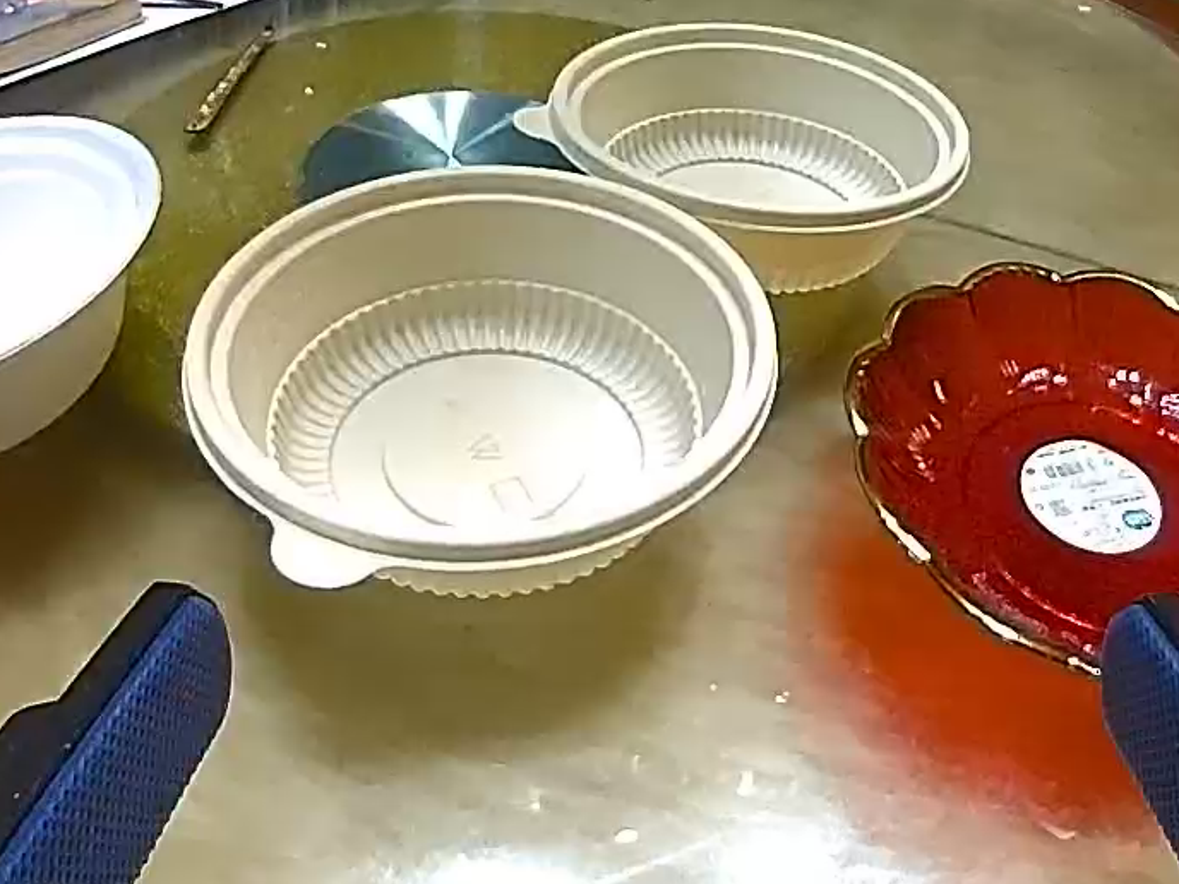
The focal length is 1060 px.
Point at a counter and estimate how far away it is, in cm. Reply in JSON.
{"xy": [607, 737], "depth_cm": 25.4}
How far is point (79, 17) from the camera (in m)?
0.486
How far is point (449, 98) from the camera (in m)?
0.451
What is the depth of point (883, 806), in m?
0.242
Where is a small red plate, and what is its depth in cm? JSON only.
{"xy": [1121, 473], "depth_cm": 28.7}
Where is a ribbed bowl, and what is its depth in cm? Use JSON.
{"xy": [482, 376], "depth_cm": 30.6}
